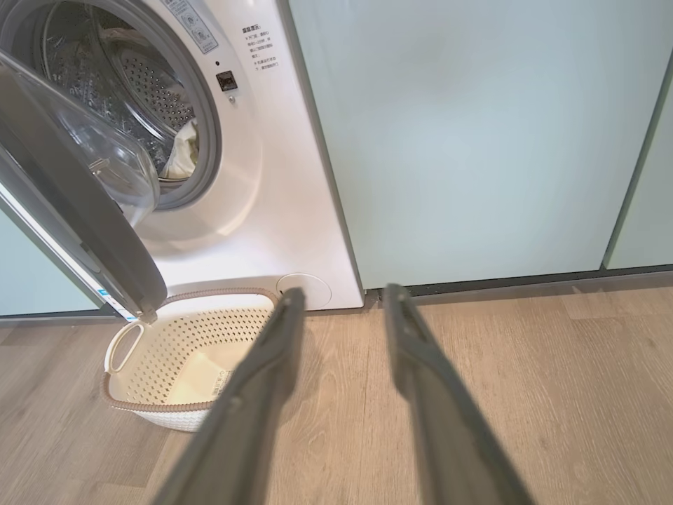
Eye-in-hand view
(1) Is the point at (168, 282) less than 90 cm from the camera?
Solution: yes
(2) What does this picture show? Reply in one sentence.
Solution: A gripper points down toward a wooden floor in front of an open white front-loading washing machine with a cream laundry basket beside it.
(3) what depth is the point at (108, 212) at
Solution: roughly 30.7 cm
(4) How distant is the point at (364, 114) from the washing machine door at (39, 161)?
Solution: roughly 33.1 cm
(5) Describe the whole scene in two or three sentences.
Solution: A white front-loading washing machine stands at the left with its round door open and some pale cloth inside the drum. A cream basket with holes in its sides sits on the wood-look floor below the door, and pale green-blue panels line the wall to the right. Two blurry grey gripper fingers reach in from the bottom of the view.
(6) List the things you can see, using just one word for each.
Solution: washer, door, drum, cloth, basket, panels, floor, gripper
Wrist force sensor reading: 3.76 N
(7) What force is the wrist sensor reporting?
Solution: 3.76 N
